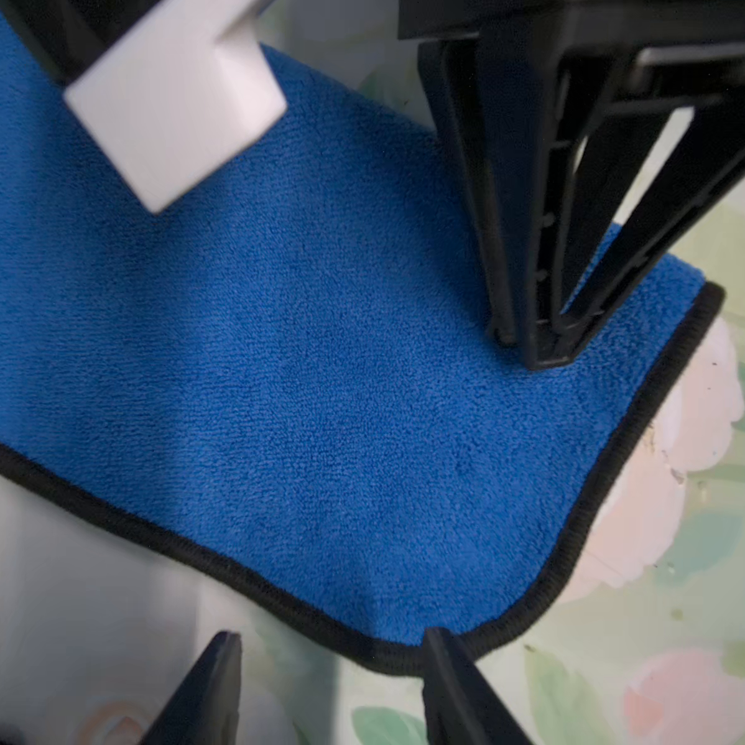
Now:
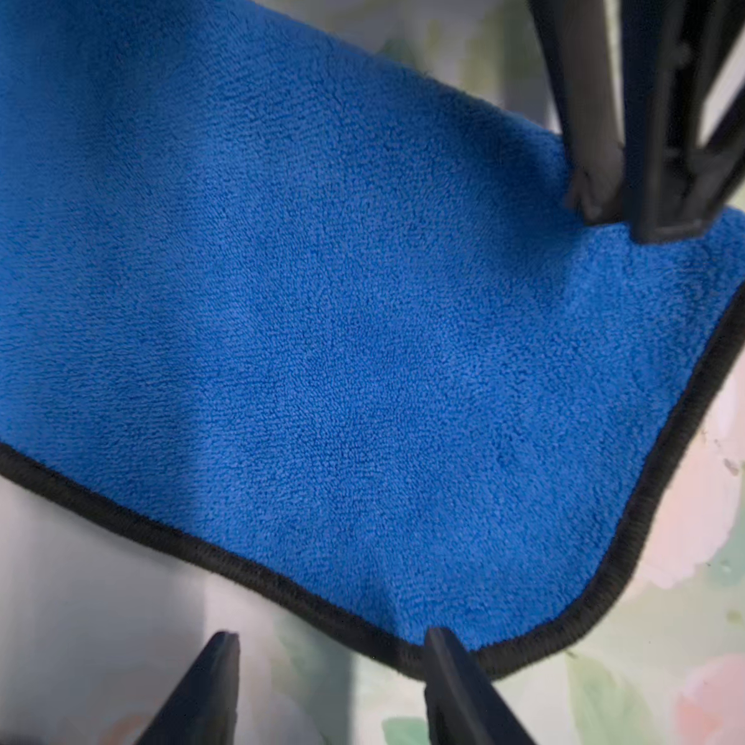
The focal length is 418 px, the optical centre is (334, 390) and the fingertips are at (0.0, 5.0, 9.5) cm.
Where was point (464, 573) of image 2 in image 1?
[419, 573]
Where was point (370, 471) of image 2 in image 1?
[337, 474]
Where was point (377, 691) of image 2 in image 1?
[346, 682]
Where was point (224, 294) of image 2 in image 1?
[206, 302]
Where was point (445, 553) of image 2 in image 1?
[404, 553]
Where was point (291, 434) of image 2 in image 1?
[264, 437]
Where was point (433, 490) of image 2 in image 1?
[395, 494]
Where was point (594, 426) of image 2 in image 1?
[543, 442]
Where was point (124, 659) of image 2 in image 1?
[103, 648]
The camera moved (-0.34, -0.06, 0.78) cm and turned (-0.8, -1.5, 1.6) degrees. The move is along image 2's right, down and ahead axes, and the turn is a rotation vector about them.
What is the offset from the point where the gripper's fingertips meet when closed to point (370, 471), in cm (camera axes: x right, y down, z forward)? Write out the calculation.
Match in image 1: (337, 474)
Lens distortion: small, but non-square pixels can throw off triangulation
Depth by eye ≈ 12.3 cm
Right of the camera ≈ 1.1 cm
Down from the camera ≈ 2.2 cm
From the fingertips = (right, down, depth) − fingertips = (1.1, 2.2, 12.3) − (0.0, 5.0, 9.5) = (1.1, -2.8, 2.8) cm
Is that point where the fingertips would close? no
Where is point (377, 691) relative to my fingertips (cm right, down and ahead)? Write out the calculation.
Match in image 1: (346, 682)
Lens distortion: small
With the camera's turn undone = (346, 682) rotated by (0.8, 1.5, -1.6) degrees = (365, 673)
Disparity in y = 673 − 691 = -18 px
Pixels from centre = 673 − 390 = 283 px
Depth = (focal length × move down − pixels from centre × move ahead) ÷ disparity = (418 × (-0.06) − 283 × 0.78) ÷ (-18) = (-25.08 − 220.74) ÷ (-18) = -245.82 ÷ (-18) = 13.7 cm
Right of the camera ≈ 1.4 cm
Down from the camera ≈ 9.2 cm
From the fingertips = (right, down, depth) − fingertips = (1.4, 9.2, 13.7) − (0.0, 5.0, 9.5) = (1.4, 4.2, 4.2) cm
Is that point where the fingertips would close? no
